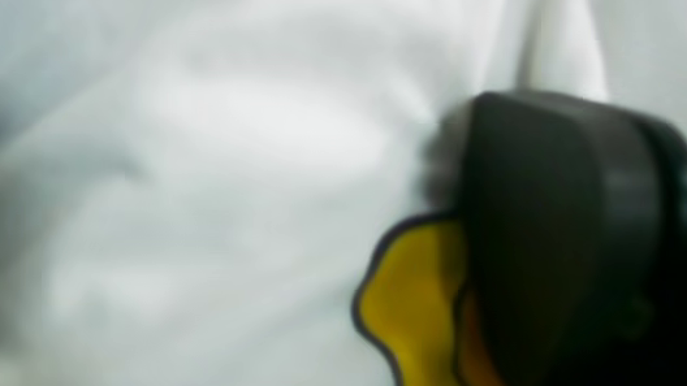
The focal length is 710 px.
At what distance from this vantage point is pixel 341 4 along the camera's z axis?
102 millimetres

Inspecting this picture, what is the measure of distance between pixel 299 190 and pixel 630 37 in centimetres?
7.3

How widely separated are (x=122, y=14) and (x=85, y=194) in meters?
0.035

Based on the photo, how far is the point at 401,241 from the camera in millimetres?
100

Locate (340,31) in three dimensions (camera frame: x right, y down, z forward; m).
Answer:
(-0.001, -0.023, 0.102)

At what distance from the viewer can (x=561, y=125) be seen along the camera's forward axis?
0.081 metres

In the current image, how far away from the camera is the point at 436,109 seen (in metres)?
0.105

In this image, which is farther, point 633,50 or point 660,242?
point 633,50

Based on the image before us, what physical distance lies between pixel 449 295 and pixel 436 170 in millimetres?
18

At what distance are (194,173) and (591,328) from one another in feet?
0.184

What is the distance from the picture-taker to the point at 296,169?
0.333 ft

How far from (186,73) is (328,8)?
0.025 meters

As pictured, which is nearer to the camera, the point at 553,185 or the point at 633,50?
the point at 553,185

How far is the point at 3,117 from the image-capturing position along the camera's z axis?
0.095 metres

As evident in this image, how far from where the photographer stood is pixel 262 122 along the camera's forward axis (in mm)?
105

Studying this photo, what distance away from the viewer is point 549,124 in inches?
3.26

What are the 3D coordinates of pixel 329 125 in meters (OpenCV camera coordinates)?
(-0.002, -0.010, 0.102)

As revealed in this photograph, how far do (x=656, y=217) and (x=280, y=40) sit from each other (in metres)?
0.055

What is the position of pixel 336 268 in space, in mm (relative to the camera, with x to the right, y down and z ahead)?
(-1, 10, 97)

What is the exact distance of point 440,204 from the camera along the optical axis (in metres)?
0.102
